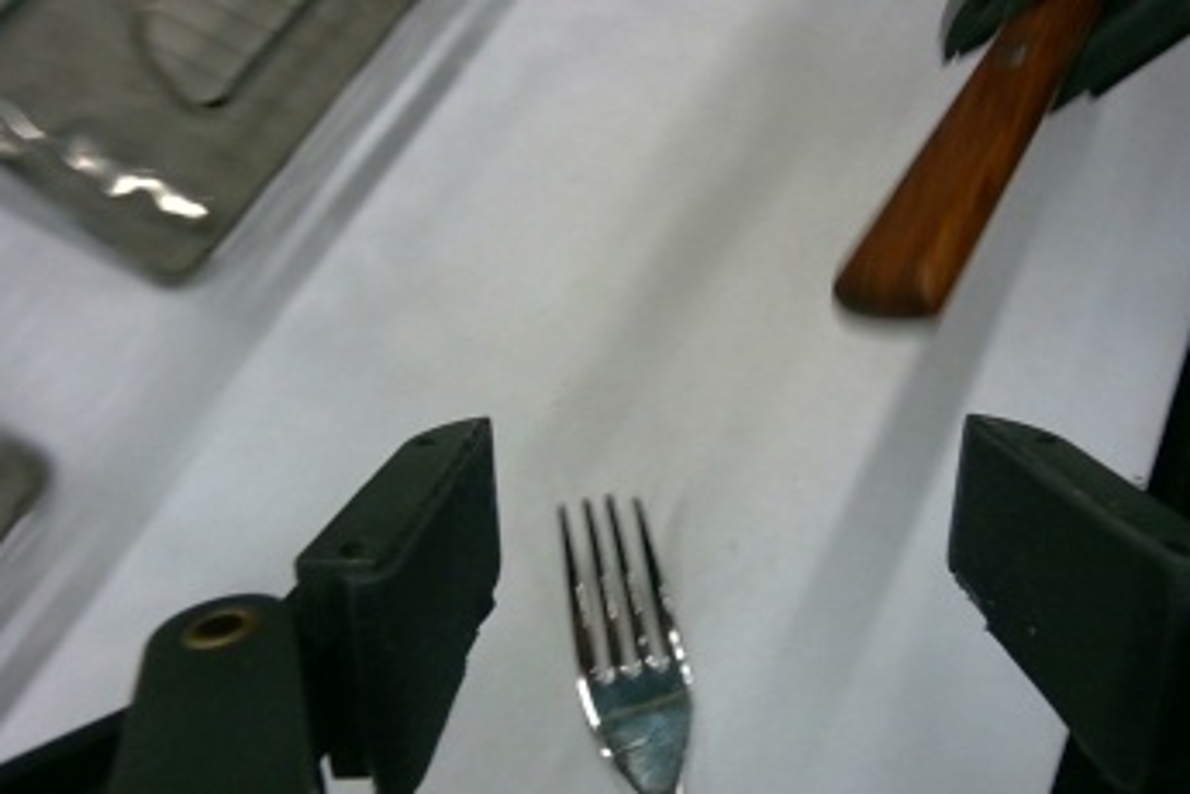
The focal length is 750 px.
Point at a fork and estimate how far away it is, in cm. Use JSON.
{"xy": [629, 667], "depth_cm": 17.2}
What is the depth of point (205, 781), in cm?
5.0
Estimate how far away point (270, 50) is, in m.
0.182
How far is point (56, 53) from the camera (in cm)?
13.7
